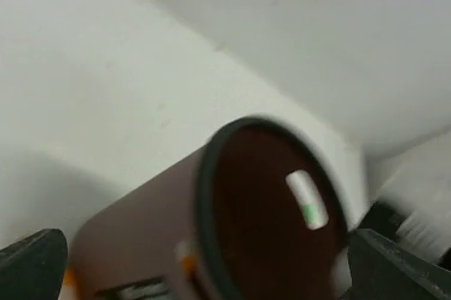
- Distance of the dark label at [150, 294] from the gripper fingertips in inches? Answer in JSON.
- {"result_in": 10.0}
